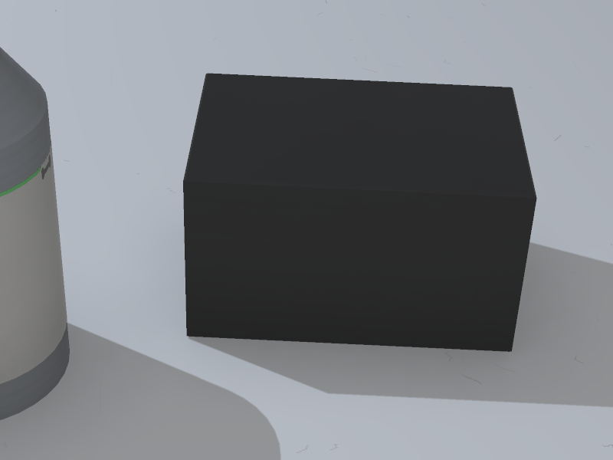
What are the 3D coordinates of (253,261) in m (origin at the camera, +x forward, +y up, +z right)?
(0.432, -0.011, -0.018)

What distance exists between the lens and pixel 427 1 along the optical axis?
701 mm

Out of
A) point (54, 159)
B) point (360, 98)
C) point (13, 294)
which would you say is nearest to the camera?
point (13, 294)

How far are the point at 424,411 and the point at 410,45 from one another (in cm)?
27.7

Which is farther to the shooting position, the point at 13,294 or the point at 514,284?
the point at 514,284

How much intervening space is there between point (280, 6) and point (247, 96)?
0.236m

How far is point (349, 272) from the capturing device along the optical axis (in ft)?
1.422

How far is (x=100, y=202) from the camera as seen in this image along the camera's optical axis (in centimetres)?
52.2

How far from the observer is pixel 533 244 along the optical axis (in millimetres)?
508

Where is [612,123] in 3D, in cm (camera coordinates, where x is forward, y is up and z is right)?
(59.3, 5.0, 14.3)

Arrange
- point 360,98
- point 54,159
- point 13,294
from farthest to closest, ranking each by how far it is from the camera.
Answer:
point 54,159 → point 360,98 → point 13,294

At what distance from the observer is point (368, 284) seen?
1.430ft

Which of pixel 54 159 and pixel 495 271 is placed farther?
pixel 54 159

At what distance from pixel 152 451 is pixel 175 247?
113 millimetres

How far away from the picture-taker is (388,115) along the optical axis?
0.455 meters

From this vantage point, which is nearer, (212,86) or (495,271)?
(495,271)

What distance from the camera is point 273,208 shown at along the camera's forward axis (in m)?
0.420

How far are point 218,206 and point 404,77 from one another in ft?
0.748

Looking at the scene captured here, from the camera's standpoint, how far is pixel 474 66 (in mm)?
637

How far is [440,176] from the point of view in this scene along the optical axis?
0.421 meters

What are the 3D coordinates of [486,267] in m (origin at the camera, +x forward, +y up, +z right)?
(0.430, -0.013, 0.061)

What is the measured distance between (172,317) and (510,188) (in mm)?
132

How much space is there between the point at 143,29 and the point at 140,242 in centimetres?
19.3
